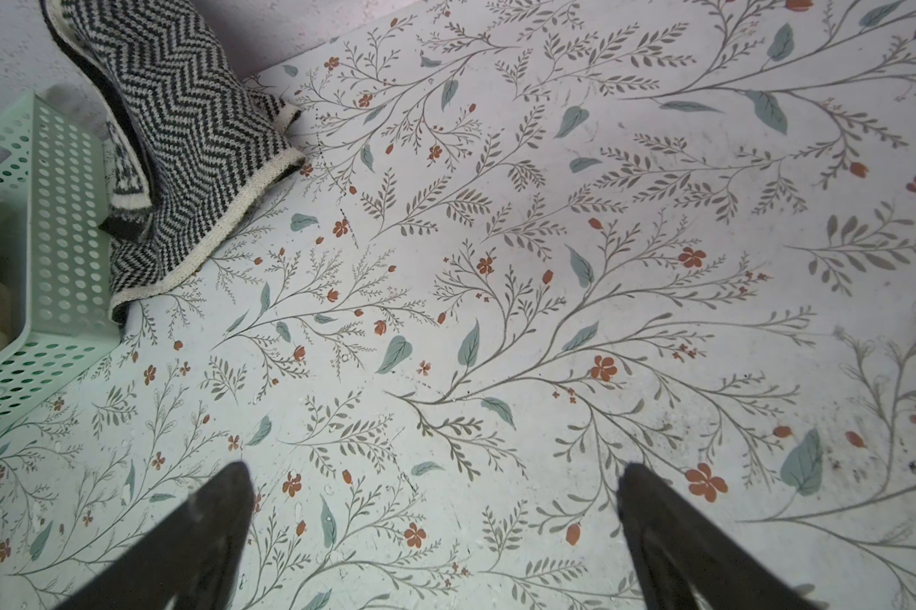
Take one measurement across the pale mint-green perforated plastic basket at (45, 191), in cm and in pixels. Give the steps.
Actual size ≈ 37.8 cm
Opposite edges: (6, 427), (38, 97)
Size in pixels = √((38 − 6)² + (427 − 97)²) = 332 px
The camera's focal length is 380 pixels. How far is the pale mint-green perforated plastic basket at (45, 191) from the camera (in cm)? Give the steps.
Depth = focal length × actual size ÷ size in pixels = 380 × 37.8 ÷ 332 = 43.3 cm
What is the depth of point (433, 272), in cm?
30.9
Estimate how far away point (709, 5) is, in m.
0.300
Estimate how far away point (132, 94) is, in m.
0.352
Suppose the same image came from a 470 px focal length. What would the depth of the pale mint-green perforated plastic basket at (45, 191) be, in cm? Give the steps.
Depth = focal length × actual size ÷ size in pixels = 470 × 37.8 ÷ 332 = 53.5 cm
